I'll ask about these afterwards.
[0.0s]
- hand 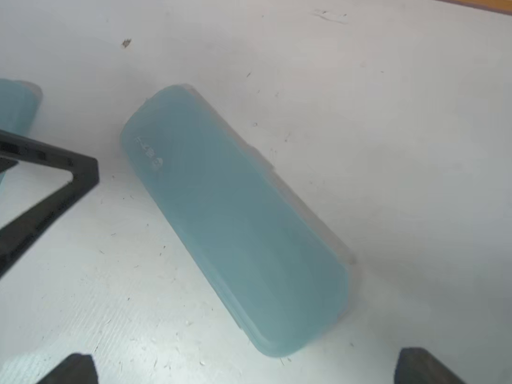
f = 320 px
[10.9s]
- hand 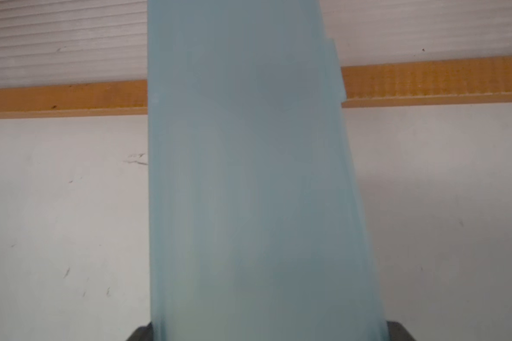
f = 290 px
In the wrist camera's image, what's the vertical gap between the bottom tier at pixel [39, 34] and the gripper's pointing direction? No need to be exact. 7 cm up
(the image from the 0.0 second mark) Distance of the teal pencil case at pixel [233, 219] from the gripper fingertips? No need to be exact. 14 cm
